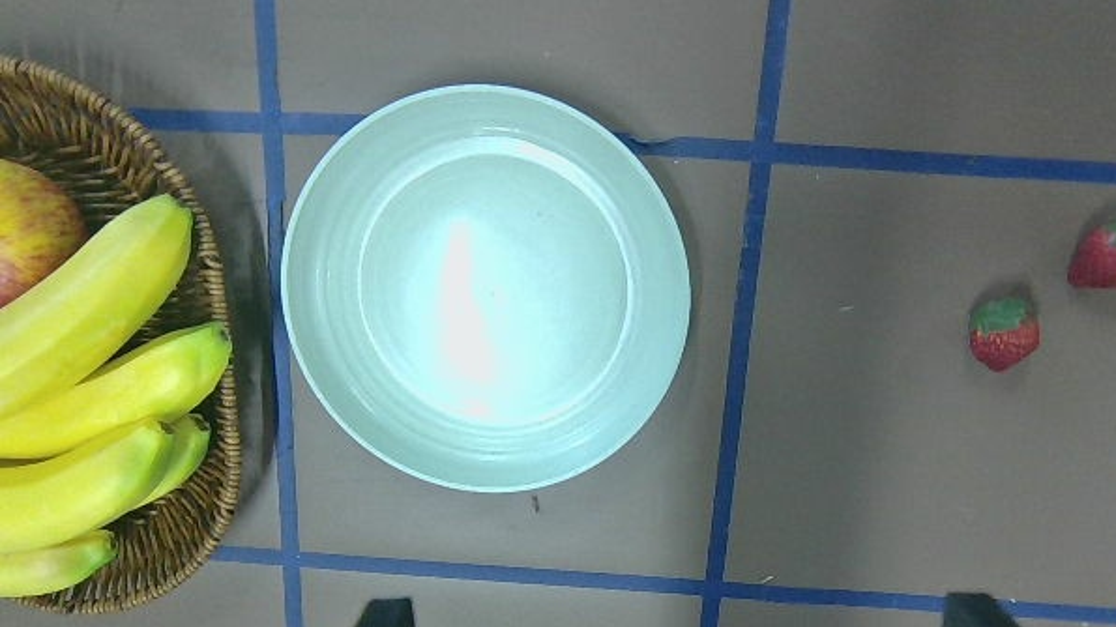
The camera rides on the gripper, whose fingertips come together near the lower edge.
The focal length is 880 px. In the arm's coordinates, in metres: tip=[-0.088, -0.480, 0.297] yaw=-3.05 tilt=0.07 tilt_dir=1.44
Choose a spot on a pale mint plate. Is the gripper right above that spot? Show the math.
Pale mint plate: at (489, 283)
Where the gripper would land: (658, 324)
Error right in the picture: about -0.084 m
Error up in the picture: about 0.019 m
Picture right, in the arm's axes = (cos(yaw), sin(yaw)) = (cos(-3.05), sin(-3.05)) = (-0.996, -0.091)
Picture up, in the arm's axes = (-sin(yaw), cos(yaw)) = (0.091, -0.996)
Move = error right * picture right + error up * picture up = -0.084 * (-0.996, -0.091) + 0.019 * (0.091, -0.996) = (0.085, -0.011) m
New position = tip + move = (-0.088, -0.480) + (0.085, -0.011) = (-0.003, -0.491) m
Length of the move = sqrt(0.085^2 + (-0.011)^2) = 0.086 m
Lined up (within 0.02 m)? 0.086 >= 0.02, so no
